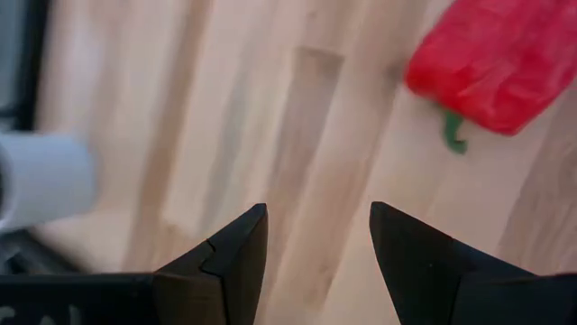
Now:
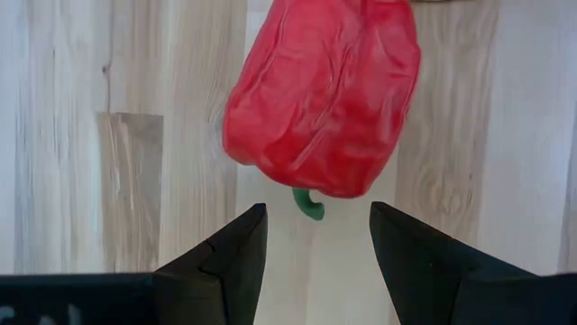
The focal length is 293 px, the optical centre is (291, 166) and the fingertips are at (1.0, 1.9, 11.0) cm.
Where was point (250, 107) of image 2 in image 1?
[442, 45]
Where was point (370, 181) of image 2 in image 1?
[524, 123]
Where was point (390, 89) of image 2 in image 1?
[569, 46]
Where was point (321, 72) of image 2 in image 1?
[511, 22]
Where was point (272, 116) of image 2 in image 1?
[459, 53]
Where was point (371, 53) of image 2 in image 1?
[562, 13]
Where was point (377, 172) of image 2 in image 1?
[533, 115]
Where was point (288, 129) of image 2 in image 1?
[469, 64]
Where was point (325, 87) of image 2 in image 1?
[512, 35]
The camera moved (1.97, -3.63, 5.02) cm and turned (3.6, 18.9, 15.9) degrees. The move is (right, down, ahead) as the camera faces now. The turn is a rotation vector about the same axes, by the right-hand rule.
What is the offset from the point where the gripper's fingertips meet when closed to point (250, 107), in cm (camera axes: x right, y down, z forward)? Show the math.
Match in image 1: (442, 45)
Lens distortion: small
With the camera's turn undone = (442, 45) rotated by (-3.6, -18.9, -15.9) degrees = (302, 55)
Shift in x = 302 - 250 = 52 px
Pixels from centre = 302 - 291 = 11 px
Depth = (focal length × move right - pixels from centre × move ahead) / shift = (293 × 1.97 - 11 × 5.02) / 52 = (577.21 - 55.22) / 52 = 521.99 / 52 = 10.0 cm
Right of the camera = (x - centre x) × depth / focal length = (250 - 291) × 10.0 / 293 = -1.4 cm
Down from the camera = (y - centre y) × depth / focal length = (107 - 166) × 10.0 / 293 = -2.0 cm
From the fingertips = (right, down, depth) - fingertips = (-1.4, -2.0, 10.0) - (1.0, 1.9, 11.0) = (-2.4, -3.9, -1.0) cm
Between the fingers? no
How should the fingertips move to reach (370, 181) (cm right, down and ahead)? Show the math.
Match in image 1: (524, 123)
Lens distortion: small
With the camera's turn undone = (524, 123) rotated by (-3.6, -18.9, -15.9) degrees = (381, 108)
Shift in y = 108 - 181 = -73 px
Pixels from centre = 108 - 166 = -58 px
Depth = (focal length × move down - pixels from centre × move ahead) / shift = (293 × (-3.63) - (-58) × 5.02) / (-73) = (-1063.59 - (-291.16)) / (-73) = -772.43 / (-73) = 10.6 cm
Right of the camera = (x - centre x) × depth / focal length = (370 - 291) × 10.6 / 293 = 2.9 cm
Down from the camera = (y - centre y) × depth / focal length = (181 - 166) × 10.6 / 293 = 0.5 cm
From the fingertips = (right, down, depth) - fingertips = (2.9, 0.5, 10.6) - (1.0, 1.9, 11.0) = (1.9, -1.4, -0.4) cm
Between the fingers? maybe
